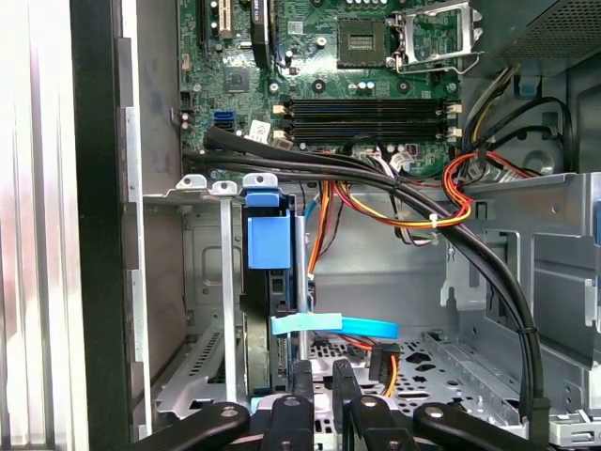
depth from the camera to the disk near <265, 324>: 0.193 meters.
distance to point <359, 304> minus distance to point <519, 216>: 0.101 meters.
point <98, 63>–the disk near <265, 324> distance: 0.146 meters.
